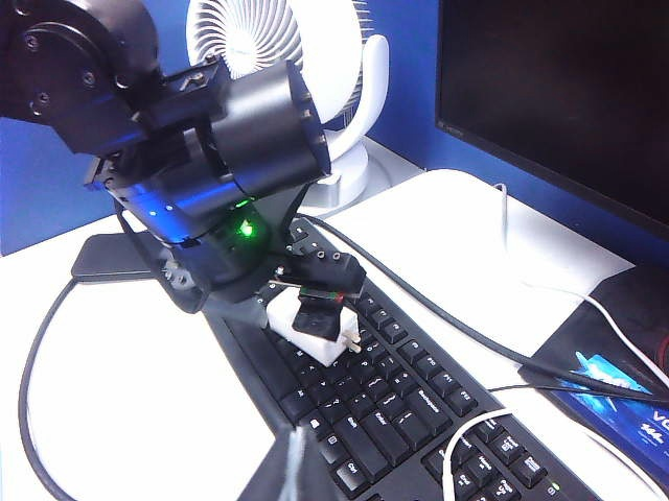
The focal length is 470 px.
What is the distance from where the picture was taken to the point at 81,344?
48.6 cm

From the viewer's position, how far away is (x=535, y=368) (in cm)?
39.9

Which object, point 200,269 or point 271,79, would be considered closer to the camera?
point 271,79

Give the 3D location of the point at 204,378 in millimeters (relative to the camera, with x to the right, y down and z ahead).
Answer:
(-123, 117, 429)

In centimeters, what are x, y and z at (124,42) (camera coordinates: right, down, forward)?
(-9.6, -9.2, 21.3)

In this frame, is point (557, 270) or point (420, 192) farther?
point (420, 192)

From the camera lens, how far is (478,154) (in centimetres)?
63.3

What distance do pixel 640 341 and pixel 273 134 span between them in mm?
368

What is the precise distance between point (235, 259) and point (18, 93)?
134 millimetres

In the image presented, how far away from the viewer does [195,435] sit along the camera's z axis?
0.390m

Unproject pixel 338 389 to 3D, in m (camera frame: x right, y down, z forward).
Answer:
(-0.002, 0.114, 0.383)

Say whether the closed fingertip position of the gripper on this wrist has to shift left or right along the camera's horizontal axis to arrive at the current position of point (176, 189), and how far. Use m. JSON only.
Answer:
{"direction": "left", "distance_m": 0.075}

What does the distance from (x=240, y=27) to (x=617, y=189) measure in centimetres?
42.7

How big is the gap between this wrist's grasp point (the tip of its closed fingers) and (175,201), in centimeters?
18.2

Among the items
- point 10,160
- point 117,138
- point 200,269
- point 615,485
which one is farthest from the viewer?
point 10,160

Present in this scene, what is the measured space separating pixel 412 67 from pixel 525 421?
0.491 meters

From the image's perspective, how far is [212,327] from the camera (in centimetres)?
45.3

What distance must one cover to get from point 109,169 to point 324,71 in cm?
33.9

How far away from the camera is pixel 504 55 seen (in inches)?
14.34

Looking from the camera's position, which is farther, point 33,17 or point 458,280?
point 458,280

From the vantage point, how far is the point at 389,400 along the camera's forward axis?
373mm

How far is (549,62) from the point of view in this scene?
335 millimetres

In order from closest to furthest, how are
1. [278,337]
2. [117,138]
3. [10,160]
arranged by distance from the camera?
[117,138]
[278,337]
[10,160]

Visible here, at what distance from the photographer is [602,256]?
20.24 inches

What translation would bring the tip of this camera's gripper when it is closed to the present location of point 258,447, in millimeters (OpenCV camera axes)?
(-55, 119, 279)

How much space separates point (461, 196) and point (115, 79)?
0.474 metres

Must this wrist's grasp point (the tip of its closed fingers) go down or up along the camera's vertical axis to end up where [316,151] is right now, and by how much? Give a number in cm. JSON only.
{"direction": "up", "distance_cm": 8.6}
